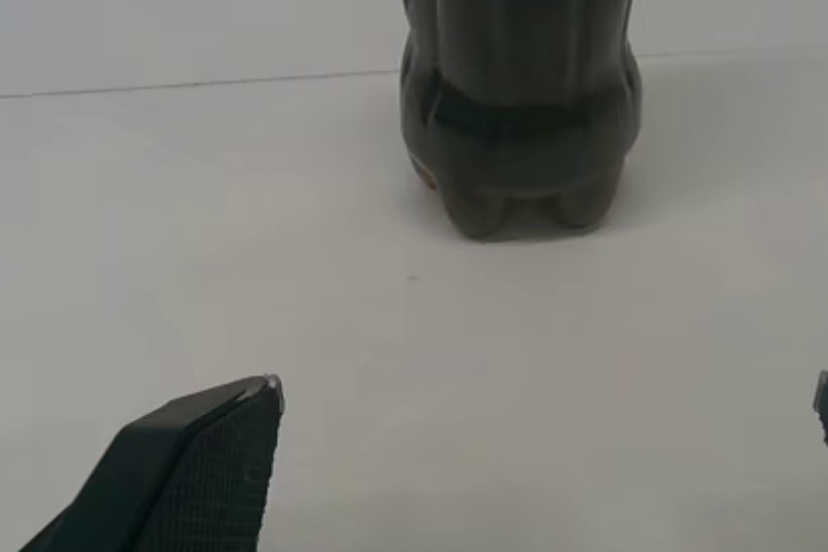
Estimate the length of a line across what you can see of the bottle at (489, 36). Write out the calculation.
Physical size ~ 5.1 cm
Endpoints: (407, 37), (628, 35)
Size in pixels = sqrt((628 - 407)**2 + (37 - 35)**2) = 221 px
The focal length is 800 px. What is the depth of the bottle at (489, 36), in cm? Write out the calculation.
Depth = focal length * physical size / size in pixels = 800 * 5.1 / 221 = 18.5 cm
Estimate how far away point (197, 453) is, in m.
0.076
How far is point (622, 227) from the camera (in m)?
0.216
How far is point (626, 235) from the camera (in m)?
0.215
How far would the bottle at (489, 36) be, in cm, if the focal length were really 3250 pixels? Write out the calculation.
Depth = focal length * physical size / size in pixels = 3250 * 5.1 / 221 = 75.0 cm
